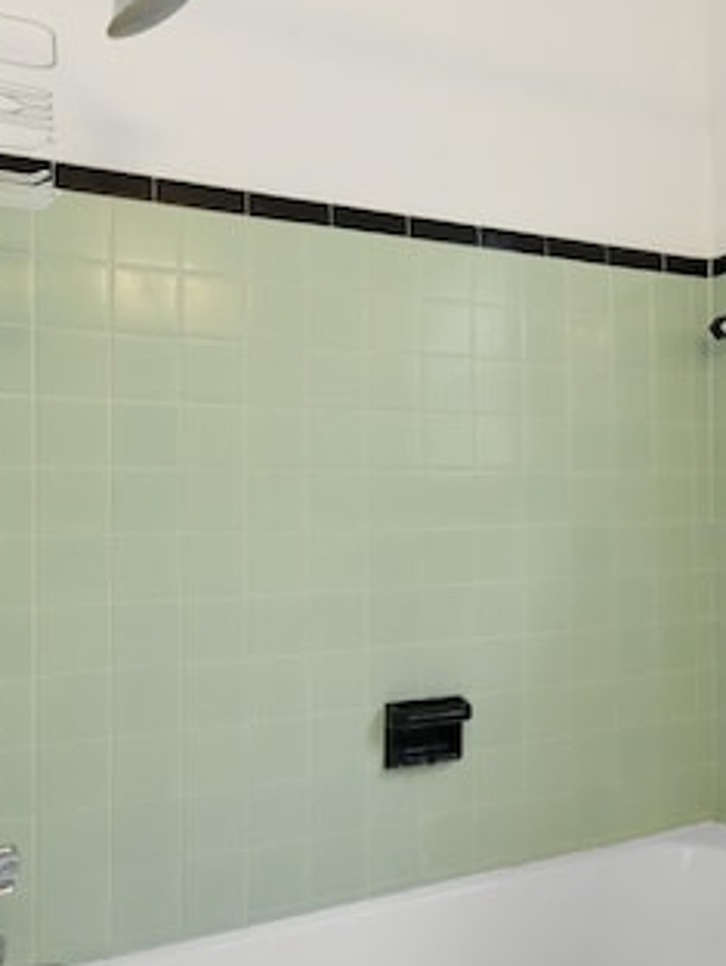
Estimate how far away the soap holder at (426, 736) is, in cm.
151.9
